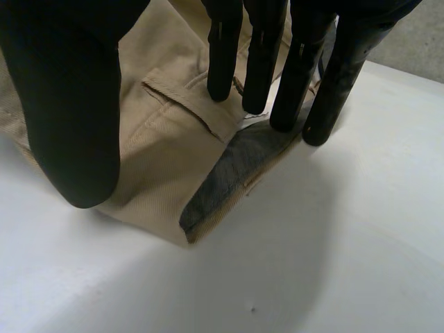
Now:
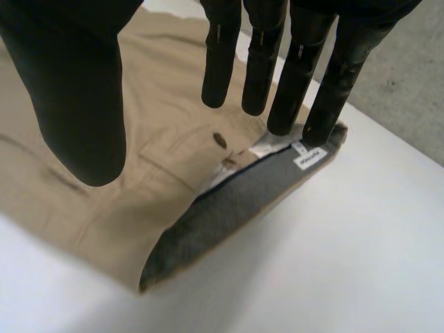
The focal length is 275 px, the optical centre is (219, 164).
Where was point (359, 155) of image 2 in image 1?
out of view
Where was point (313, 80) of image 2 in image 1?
[388, 67]
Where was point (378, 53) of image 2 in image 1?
out of view
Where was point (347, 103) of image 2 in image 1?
[439, 83]
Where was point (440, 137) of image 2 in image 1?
out of view
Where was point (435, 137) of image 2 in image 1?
out of view
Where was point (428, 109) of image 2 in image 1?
out of view
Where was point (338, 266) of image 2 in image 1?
out of view
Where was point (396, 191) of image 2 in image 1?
out of view
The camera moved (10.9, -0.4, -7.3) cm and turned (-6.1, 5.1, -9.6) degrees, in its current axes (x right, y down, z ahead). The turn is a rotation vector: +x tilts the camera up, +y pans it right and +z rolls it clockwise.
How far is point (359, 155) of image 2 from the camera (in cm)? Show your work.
Same point in image 1: out of view, so can't triangulate
Depth by eye ≈ 41.5 cm
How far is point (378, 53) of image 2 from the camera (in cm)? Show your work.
Same point in image 1: out of view, so can't triangulate
Depth by eye ≈ 54.5 cm
